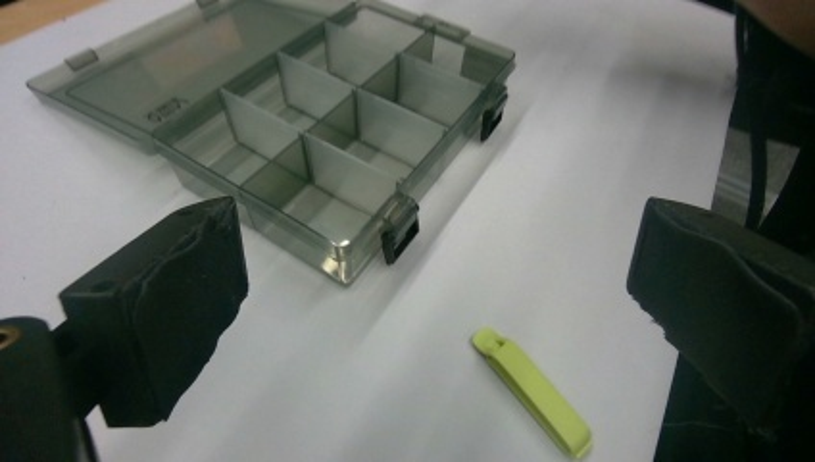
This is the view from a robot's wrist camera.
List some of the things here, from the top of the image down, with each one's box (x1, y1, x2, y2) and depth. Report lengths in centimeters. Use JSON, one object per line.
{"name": "clear gray compartment box", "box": [29, 0, 515, 285], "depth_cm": 24.2}
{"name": "yellow-green plastic clip", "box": [471, 327, 592, 458], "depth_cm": 18.5}

